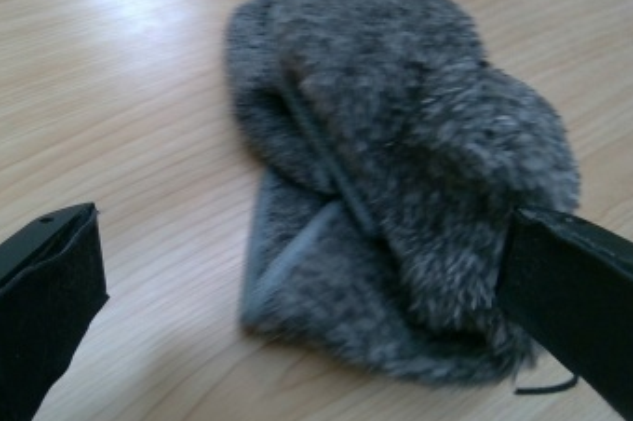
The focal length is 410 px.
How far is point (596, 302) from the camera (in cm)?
6.3
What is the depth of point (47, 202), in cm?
15.0
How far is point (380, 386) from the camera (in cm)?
12.6
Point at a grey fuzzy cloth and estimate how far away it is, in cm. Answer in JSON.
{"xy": [410, 142], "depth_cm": 11.4}
